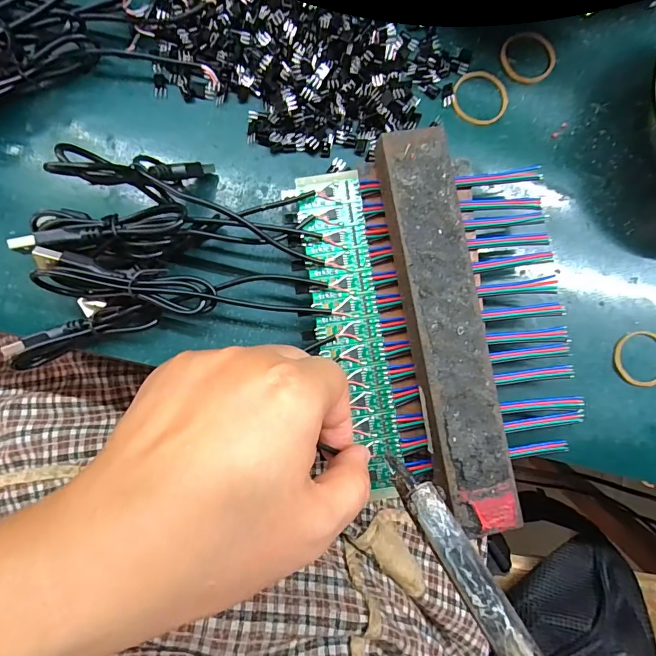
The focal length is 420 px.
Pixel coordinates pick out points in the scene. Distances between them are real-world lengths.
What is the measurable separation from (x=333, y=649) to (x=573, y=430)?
0.180 m

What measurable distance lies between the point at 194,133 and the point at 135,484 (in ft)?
0.614

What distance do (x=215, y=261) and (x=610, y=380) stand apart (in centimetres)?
23.0

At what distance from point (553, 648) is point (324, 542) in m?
0.374

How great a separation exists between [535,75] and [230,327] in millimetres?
230

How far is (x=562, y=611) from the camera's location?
1.282ft

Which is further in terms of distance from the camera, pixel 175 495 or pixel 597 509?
pixel 597 509

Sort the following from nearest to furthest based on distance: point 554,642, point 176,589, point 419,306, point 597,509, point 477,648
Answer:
point 176,589
point 419,306
point 477,648
point 554,642
point 597,509

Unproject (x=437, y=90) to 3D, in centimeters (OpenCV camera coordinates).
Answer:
(6.3, -13.6, 24.1)

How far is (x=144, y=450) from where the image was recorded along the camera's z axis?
136 mm

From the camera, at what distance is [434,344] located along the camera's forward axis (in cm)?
19.4

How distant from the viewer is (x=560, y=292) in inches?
9.47

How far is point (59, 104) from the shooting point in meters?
0.227

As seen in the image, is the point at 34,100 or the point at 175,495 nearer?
the point at 175,495

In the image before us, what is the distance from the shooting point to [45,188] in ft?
0.728

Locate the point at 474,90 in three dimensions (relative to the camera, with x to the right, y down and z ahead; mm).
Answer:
(85, -138, 245)

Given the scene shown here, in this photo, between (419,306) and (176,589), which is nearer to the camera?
(176,589)

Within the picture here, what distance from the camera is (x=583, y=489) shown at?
2.251 ft

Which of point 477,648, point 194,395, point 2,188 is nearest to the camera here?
point 194,395

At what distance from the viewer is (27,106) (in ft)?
0.734

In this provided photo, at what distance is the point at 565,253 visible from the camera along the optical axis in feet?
0.790

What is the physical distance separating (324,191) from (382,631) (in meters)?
0.243

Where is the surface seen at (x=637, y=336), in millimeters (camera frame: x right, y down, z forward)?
(175, 5, 238)
